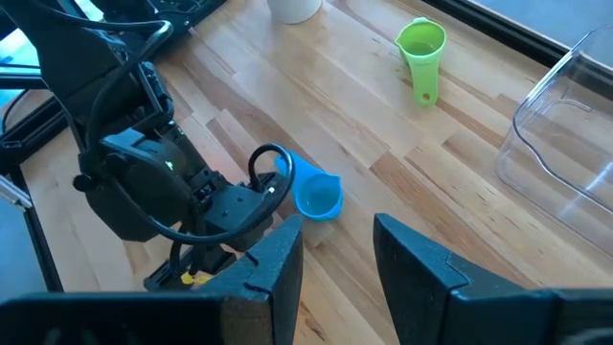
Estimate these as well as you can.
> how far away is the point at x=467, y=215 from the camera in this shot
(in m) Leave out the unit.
0.372
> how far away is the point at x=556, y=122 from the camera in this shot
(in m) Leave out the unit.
0.390
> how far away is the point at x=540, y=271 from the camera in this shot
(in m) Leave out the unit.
0.333
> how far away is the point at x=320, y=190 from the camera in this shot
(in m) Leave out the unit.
0.406
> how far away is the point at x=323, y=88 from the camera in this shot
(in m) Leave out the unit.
0.493
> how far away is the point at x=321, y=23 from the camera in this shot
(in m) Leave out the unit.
0.548
